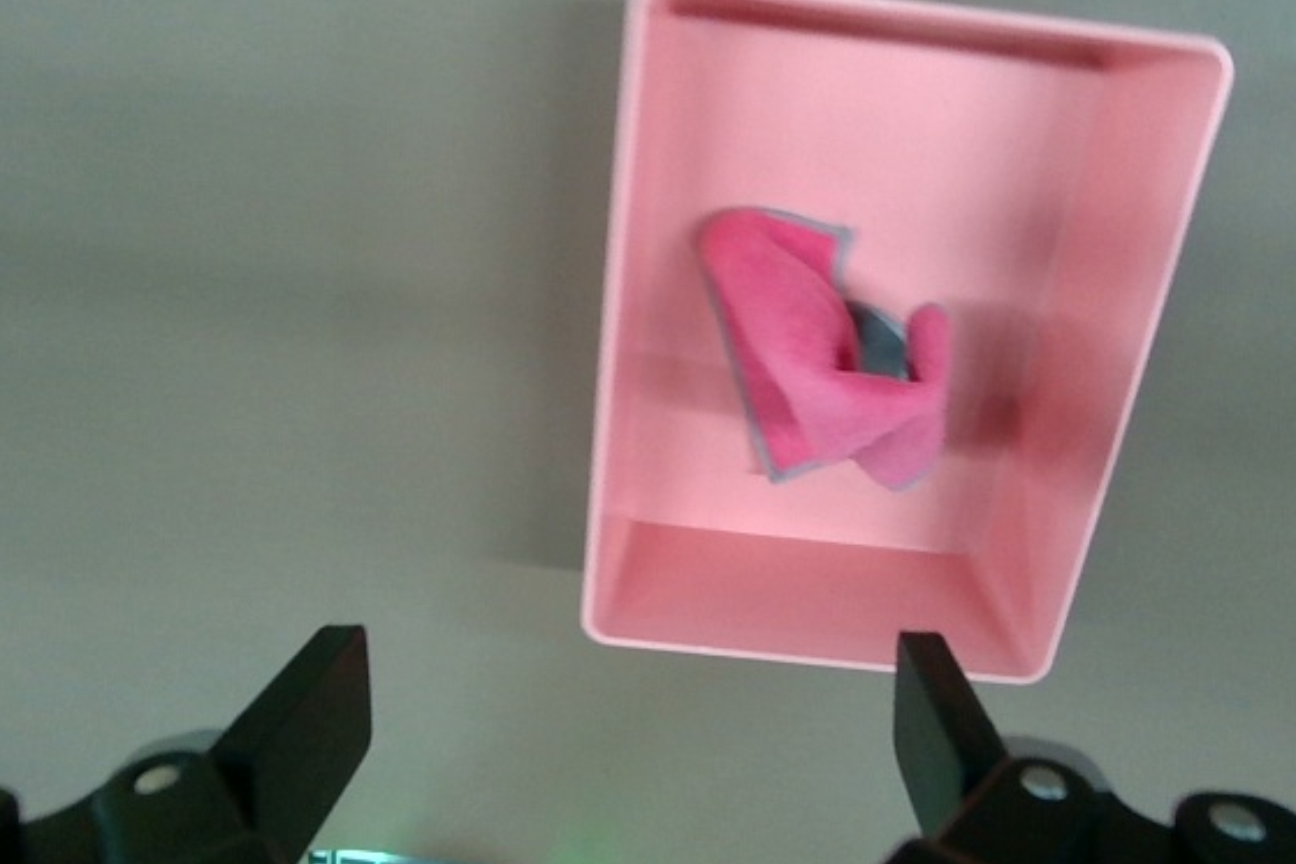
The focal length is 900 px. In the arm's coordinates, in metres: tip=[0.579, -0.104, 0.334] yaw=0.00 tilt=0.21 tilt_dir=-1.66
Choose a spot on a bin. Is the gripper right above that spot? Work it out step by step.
Bin: pixel (671, 297)
Spot straight below the gripper: (685, 232)
Error right in the image ≈ -0.008 m
Error up in the image ≈ -0.036 m
Image right, in the arm's axes = (cos(yaw), sin(yaw)) = (cos(0.00), sin(0.00)) = (1.000, 0.000)
Image up, in the arm's axes = (-sin(yaw), cos(yaw)) = (0.000, 1.000)
Move = error right × image right + error up × image up = -0.008 × (1.000, 0.000) + (-0.036) × (0.000, 1.000) = (-0.008, -0.036) m
Goal = tip + move = (0.579, -0.104) + (-0.008, -0.036) = (0.571, -0.140) m
Distance to move = √((-0.008)² + (-0.036)²) = 0.037 m
Lined up (within 0.02 m)? 0.037 ≥ 0.02, so no
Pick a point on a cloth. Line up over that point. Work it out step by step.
Cloth: pixel (826, 374)
Spot straight below the gripper: (685, 232)
Error right in the image ≈ 0.075 m
Error up in the image ≈ -0.071 m
Image right, in the arm's axes = (cos(yaw), sin(yaw)) = (cos(0.00), sin(0.00)) = (1.000, 0.000)
Image up, in the arm's axes = (-sin(yaw), cos(yaw)) = (0.000, 1.000)
Move = error right × image right + error up × image up = 0.075 × (1.000, 0.000) + (-0.071) × (0.000, 1.000) = (0.075, -0.071) m
Goal = tip + move = (0.579, -0.104) + (0.075, -0.071) = (0.654, -0.175) m
Distance to move = √(0.075² + (-0.071)²) = 0.103 m
Lined up to begin with (within 0.02 m)? 0.103 ≥ 0.02, so no
